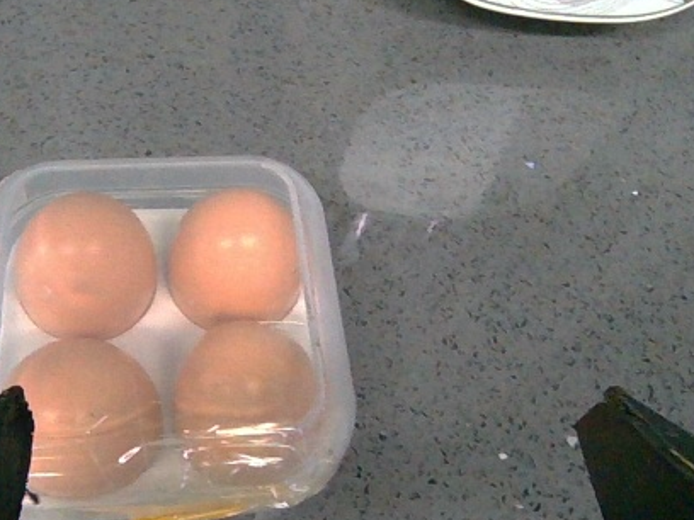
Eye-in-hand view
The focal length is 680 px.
Tell me whether the brown egg near [87, 262] sits left of the fingers. (Y/N)
Answer:
Y
How far should the end effector advance along its axis to be level with the brown egg near [87, 262], in inches?
Answer:
3.1 inches
